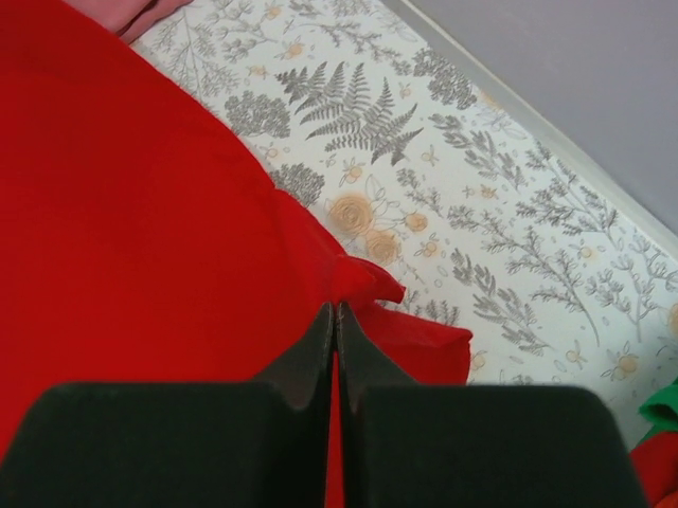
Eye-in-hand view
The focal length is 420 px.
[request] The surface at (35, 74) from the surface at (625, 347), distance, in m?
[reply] About 0.558 m, straight-line.
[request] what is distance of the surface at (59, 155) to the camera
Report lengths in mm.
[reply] About 355 mm from the camera.
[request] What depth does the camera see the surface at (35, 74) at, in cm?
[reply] Its depth is about 37.3 cm.
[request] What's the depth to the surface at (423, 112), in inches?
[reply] 15.6 in, roughly.
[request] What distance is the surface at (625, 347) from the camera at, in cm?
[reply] Approximately 32.6 cm.
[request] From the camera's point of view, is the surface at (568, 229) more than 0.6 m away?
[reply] No.
